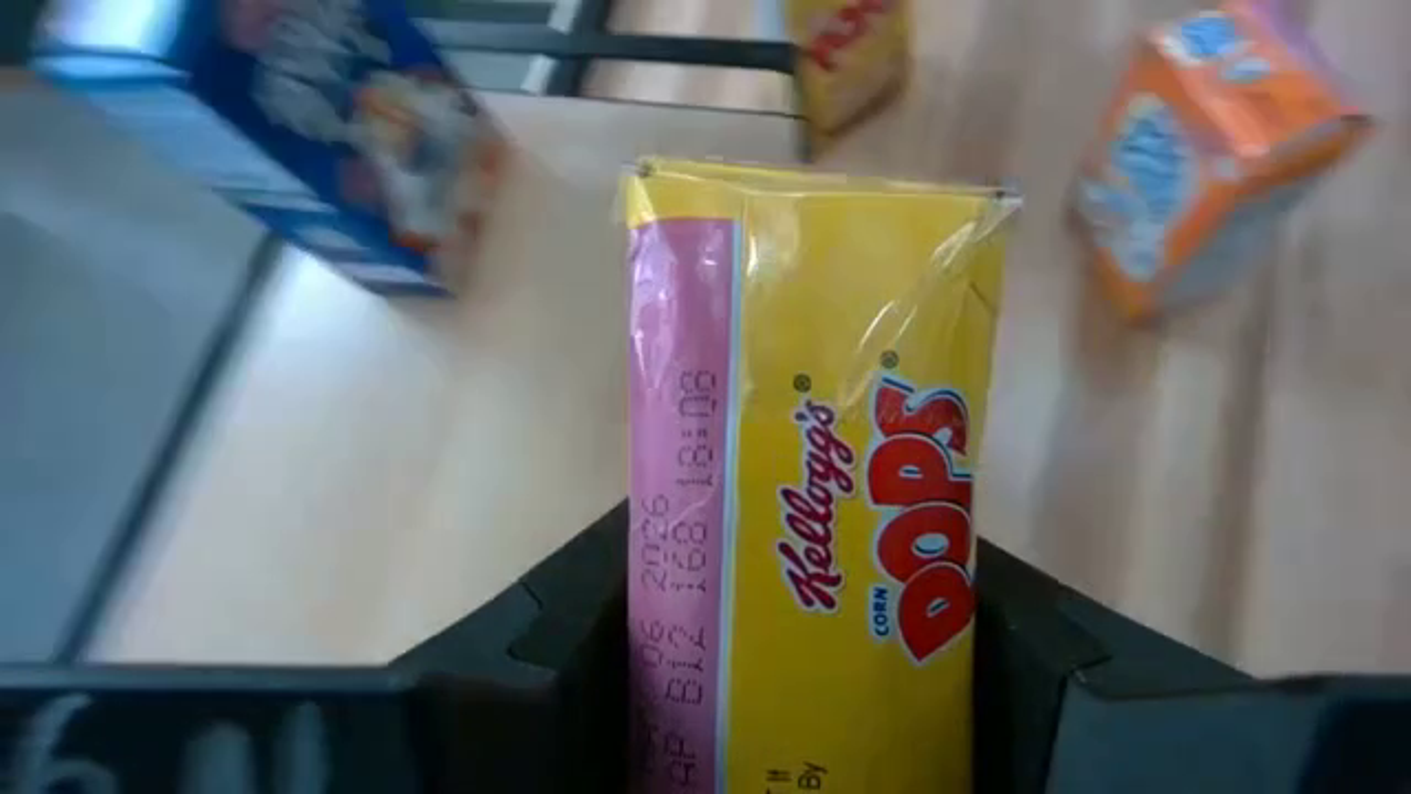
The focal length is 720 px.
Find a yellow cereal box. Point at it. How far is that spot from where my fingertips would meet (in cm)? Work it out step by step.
Where the fingertips would meet: at (776, 528), depth ≈ 11.0 cm
Yellow cereal box: at (816, 279), depth ≈ 6.9 cm
Ahead = object depth − fingertip depth = 6.9 − 11.0 = -4.1 cm
Right of the fingertips ≈ 0.0 cm
Down from the fingertips ≈ -3.1 cm
Distance = √(ahead² + right² + down²) = √((-4.1)² + 0.0² + (-3.1)²) = 5.1 cm
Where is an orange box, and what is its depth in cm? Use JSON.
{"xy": [1231, 122], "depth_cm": 24.2}
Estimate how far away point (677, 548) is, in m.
0.068
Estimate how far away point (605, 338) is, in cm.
24.8
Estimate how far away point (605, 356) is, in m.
0.246
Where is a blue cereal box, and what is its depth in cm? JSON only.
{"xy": [292, 98], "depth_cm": 18.8}
